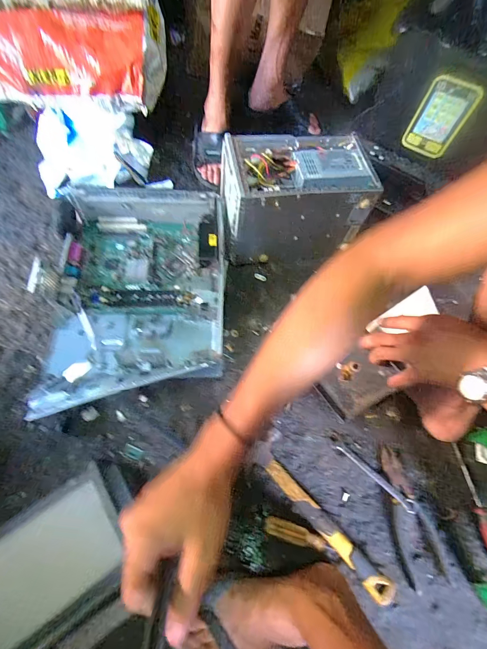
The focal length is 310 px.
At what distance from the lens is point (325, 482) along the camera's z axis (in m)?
0.533

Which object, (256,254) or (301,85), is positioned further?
(301,85)

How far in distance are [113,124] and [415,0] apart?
32.72 inches

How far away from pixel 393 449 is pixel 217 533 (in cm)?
43.3

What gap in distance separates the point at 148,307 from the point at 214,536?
0.476m

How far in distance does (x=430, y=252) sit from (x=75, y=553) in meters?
0.478

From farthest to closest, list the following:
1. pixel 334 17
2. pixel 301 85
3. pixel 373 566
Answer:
pixel 301 85 → pixel 334 17 → pixel 373 566

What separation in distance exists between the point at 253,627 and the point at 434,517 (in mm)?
343

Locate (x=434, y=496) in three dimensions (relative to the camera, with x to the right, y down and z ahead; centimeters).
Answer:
(32.7, 29.4, 53.4)

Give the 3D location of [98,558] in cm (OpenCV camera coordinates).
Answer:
(-16.4, 26.4, 35.1)

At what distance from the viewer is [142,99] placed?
0.742m

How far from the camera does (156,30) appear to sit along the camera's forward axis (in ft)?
2.477

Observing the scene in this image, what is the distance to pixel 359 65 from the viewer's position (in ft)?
3.184

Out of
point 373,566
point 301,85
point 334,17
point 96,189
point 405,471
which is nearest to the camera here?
point 373,566

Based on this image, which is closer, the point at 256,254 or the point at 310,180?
the point at 310,180

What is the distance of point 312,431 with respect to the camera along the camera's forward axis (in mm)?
572

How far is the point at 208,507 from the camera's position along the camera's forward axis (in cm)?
25.9

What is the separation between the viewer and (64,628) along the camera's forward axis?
32.9cm

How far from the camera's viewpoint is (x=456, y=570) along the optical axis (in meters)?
0.487

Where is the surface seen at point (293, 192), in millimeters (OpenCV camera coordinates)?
(91, -240, 565)

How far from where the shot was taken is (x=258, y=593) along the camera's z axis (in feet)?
1.278

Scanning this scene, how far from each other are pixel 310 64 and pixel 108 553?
1.297 metres
